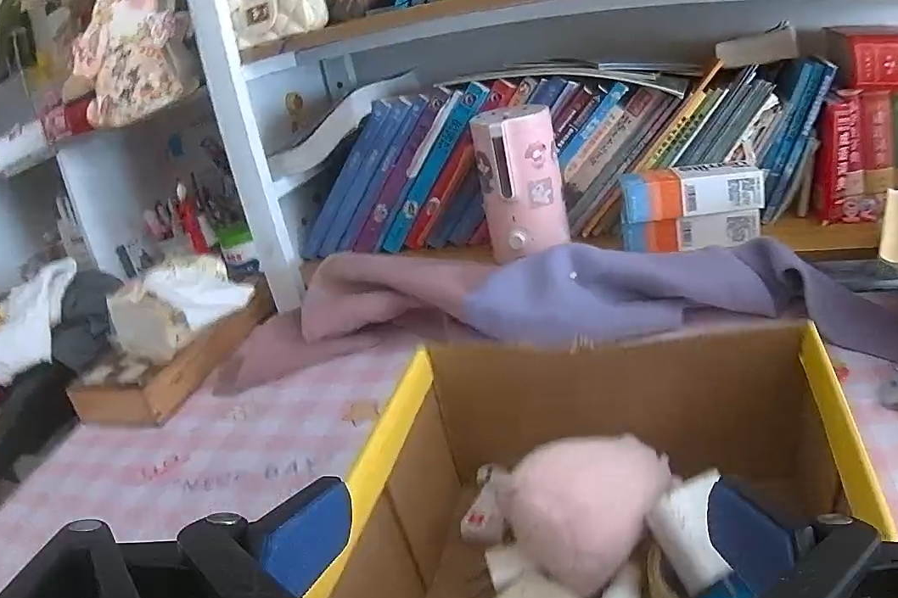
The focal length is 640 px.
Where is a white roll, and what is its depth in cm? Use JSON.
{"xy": [684, 525], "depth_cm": 30.1}
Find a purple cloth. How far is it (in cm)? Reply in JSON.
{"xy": [633, 296], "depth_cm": 58.8}
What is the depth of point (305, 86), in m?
0.815
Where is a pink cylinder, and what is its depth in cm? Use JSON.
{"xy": [520, 186], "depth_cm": 61.5}
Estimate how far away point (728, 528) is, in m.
0.113
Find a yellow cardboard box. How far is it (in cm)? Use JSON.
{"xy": [833, 398], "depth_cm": 28.9}
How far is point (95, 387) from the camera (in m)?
0.581
